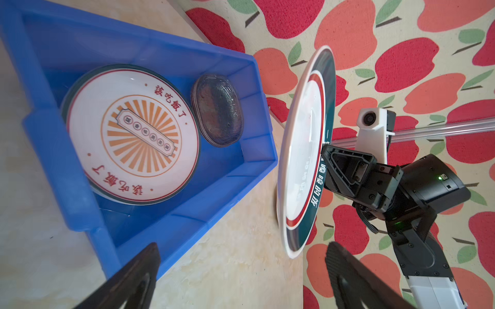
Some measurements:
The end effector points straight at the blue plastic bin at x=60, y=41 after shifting 166 mm left and 101 mm up.
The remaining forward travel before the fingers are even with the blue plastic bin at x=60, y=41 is 125 mm.
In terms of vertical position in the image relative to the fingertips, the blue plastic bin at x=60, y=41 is further up.
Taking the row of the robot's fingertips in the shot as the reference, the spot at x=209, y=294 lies below it.
